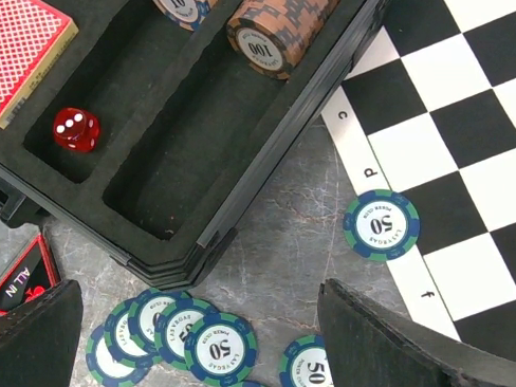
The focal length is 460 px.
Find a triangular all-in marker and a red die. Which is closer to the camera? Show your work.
Triangular all-in marker: pixel (30, 277), depth ≈ 27.7 cm
Red die: pixel (76, 124), depth ≈ 22.9 cm
Depths: 22.9 < 27.7
Closer to the camera: red die
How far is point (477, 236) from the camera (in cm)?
24.3
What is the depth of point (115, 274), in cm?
27.5
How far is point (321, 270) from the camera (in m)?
0.255
